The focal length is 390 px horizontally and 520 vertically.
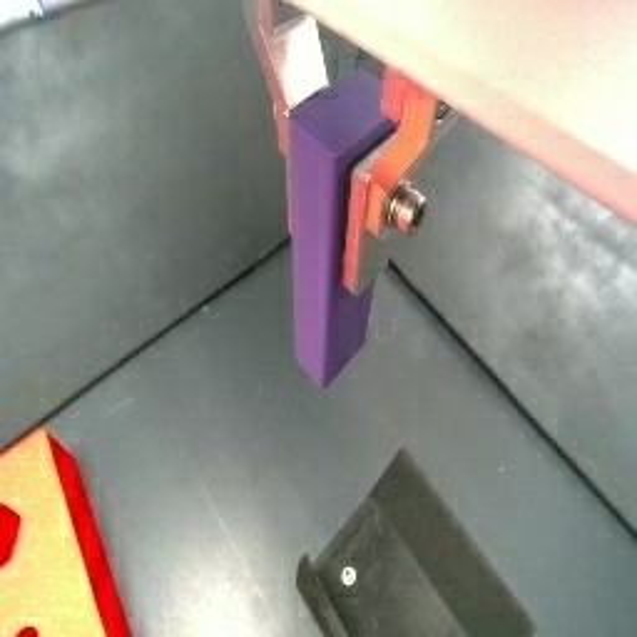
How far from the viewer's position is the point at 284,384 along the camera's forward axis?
35.9cm

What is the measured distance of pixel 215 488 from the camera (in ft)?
1.04

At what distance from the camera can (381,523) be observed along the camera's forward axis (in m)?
0.30

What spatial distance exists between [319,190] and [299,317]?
56 millimetres

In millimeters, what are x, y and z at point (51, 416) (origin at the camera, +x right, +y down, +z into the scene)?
(-224, 62, 332)

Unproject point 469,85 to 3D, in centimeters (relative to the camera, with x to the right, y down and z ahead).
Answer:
(2.9, -3.2, 7.1)

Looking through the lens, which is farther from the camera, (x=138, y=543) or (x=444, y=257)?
(x=444, y=257)

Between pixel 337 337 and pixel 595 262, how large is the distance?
0.27 m

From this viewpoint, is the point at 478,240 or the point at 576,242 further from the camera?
the point at 478,240

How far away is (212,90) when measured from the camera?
1.206 feet

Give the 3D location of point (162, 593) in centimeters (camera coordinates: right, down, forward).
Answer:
(-10.8, 14.9, 28.2)

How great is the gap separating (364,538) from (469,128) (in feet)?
0.98

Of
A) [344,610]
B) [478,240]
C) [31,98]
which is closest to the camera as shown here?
[344,610]

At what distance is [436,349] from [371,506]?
5.42 inches

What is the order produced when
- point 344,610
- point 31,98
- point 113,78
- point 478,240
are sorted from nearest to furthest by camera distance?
1. point 344,610
2. point 31,98
3. point 113,78
4. point 478,240

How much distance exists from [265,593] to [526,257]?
12.02 inches

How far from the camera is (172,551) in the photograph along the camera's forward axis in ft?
0.97

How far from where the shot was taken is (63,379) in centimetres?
33.1

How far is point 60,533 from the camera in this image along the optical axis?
0.25 metres

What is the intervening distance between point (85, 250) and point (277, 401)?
0.628ft

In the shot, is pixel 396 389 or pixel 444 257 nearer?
pixel 396 389

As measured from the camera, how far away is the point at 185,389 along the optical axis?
352 mm

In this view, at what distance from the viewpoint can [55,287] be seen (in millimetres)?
322
